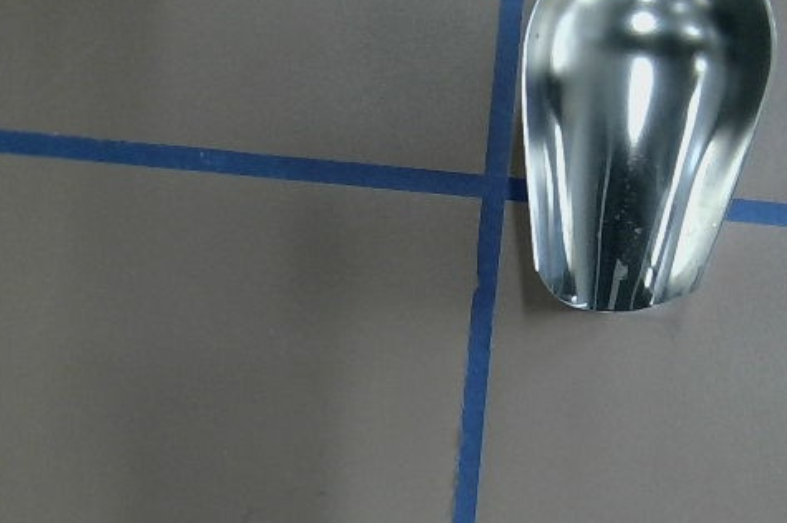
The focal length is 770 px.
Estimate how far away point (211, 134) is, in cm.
32.5
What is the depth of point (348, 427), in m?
0.328
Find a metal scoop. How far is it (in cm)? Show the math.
Pixel: (648, 45)
Edge pixels: (526, 132), (753, 132)
Size in pixels = 753 - 526 = 227 px
Actual size ≈ 8.8 cm
Distance = focal length × actual size / size in pixels = 770 × 8.8 / 227 = 29.9 cm
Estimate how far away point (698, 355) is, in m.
0.333
